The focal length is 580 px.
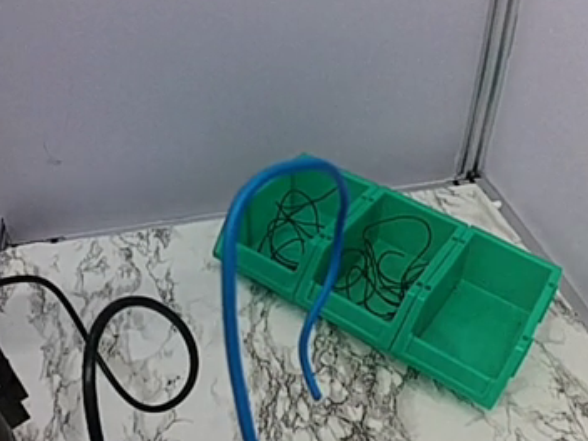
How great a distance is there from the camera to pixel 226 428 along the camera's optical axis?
52.9 cm

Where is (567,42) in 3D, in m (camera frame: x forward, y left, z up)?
(0.649, -0.345, 0.224)

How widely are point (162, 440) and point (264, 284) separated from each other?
212 millimetres

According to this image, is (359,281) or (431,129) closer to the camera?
(359,281)

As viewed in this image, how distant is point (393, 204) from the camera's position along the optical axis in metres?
0.694

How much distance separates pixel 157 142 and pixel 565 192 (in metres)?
0.548

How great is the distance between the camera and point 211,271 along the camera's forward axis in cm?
69.8

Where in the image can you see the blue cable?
(233,328)

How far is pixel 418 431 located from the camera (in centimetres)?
52.9

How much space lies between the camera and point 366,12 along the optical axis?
723 millimetres

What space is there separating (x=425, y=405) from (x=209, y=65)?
480 millimetres

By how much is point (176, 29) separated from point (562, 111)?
49.9 cm

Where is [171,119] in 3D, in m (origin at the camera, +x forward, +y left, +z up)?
(0.745, 0.163, 0.134)

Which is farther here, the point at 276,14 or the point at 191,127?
the point at 191,127

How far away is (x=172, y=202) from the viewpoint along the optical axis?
2.708 ft

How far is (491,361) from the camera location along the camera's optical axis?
0.591 m

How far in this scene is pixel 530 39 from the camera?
72.2cm

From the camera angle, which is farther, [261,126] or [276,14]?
[261,126]
